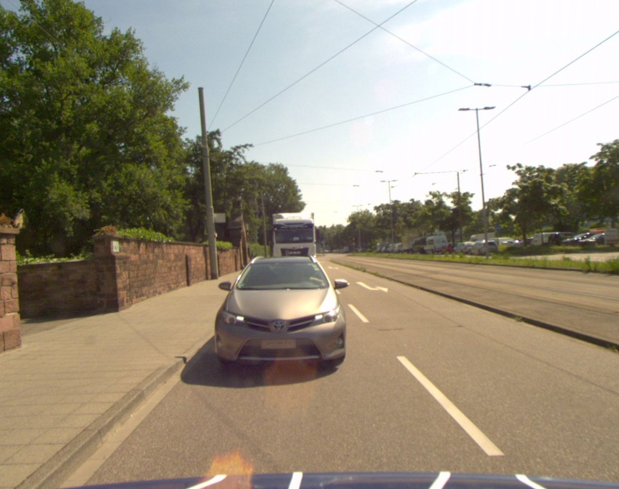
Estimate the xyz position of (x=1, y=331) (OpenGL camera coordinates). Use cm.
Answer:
(-484, -136, -665)

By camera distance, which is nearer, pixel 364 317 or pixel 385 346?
pixel 385 346

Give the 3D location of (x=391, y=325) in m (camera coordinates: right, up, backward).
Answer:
(1.74, -1.74, -9.35)

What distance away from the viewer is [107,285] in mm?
11338

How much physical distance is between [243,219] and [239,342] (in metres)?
33.5

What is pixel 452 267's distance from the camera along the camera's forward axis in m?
27.0

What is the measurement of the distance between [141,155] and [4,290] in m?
31.1

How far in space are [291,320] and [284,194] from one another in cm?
7200

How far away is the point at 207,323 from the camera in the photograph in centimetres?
1014

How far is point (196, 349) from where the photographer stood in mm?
7425

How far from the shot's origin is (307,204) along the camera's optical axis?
76239 mm

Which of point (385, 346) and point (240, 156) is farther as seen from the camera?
point (240, 156)

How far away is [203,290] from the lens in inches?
714

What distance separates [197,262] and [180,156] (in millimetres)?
23776

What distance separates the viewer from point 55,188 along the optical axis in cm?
2169

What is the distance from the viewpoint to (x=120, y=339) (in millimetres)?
8377

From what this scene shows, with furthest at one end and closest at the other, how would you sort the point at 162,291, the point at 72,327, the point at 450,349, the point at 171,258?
the point at 171,258 > the point at 162,291 > the point at 72,327 > the point at 450,349

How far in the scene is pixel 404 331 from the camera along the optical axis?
8663mm

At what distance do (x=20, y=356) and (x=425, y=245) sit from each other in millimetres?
65159

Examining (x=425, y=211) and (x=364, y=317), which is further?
(x=425, y=211)

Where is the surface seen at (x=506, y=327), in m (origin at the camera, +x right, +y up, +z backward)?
(3.92, -1.67, -8.80)

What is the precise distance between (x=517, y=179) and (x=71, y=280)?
4475 cm

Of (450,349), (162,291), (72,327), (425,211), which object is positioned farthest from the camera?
(425,211)
